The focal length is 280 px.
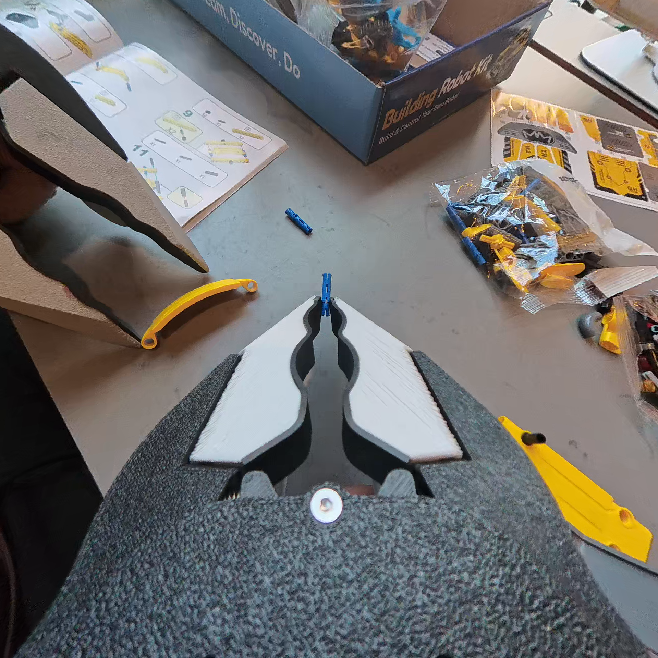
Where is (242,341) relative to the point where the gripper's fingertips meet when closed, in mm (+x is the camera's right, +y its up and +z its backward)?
(-52, -22, -13)

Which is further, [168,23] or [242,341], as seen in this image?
[168,23]

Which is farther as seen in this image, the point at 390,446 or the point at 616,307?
the point at 616,307

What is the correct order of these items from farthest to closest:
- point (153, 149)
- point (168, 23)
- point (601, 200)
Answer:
point (168, 23), point (601, 200), point (153, 149)

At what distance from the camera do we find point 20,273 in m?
0.115

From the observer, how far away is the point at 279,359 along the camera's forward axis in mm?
94

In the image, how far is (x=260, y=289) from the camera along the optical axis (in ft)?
0.590

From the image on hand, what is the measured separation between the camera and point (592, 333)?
0.617ft

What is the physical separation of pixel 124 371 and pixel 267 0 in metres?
0.309

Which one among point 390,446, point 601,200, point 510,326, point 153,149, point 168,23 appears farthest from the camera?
point 168,23

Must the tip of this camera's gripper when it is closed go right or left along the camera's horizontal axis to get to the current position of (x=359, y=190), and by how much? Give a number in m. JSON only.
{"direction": "right", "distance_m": 0.025}

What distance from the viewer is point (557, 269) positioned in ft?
0.644

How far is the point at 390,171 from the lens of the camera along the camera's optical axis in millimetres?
234

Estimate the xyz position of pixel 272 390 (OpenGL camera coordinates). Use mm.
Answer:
(-17, -18, -81)

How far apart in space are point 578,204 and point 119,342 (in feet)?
1.031

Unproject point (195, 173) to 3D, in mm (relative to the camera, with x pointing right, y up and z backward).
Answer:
(-101, 118, -208)

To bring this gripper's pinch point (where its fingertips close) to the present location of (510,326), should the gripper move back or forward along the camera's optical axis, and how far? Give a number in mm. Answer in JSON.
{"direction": "forward", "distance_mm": 37}

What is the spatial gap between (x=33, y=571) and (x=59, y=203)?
24.7 cm

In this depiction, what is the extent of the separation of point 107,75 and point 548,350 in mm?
393

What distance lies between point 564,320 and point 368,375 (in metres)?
0.190

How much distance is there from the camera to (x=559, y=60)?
0.339 meters

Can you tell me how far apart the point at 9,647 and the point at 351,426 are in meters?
0.279

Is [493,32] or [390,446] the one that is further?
[493,32]

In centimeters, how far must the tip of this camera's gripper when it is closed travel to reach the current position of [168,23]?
35.5

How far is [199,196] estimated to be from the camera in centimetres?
20.0

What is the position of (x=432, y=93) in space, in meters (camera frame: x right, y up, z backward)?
(0.082, 0.186, -0.219)

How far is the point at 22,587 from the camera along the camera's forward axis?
0.588ft
